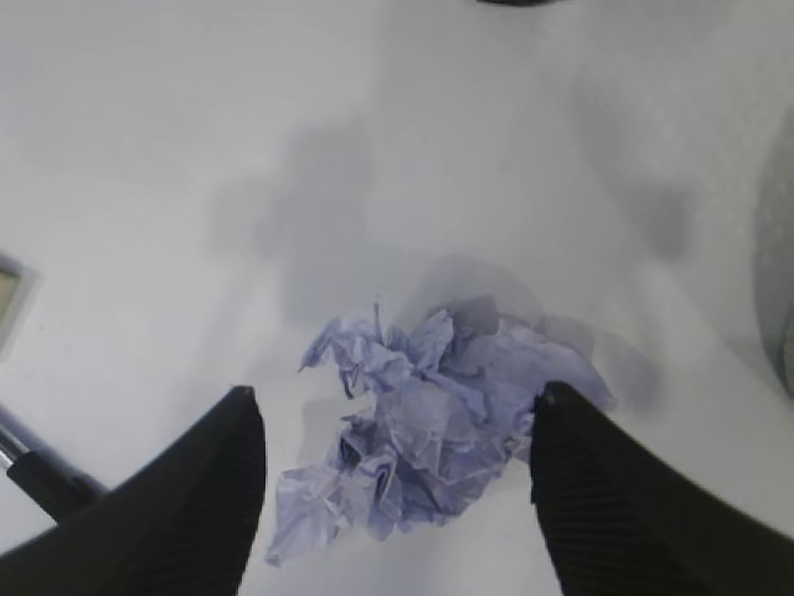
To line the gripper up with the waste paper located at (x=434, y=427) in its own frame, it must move 2.5 cm down.
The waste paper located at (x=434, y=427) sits 15.4 cm from the camera.
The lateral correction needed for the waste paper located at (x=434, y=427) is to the right.
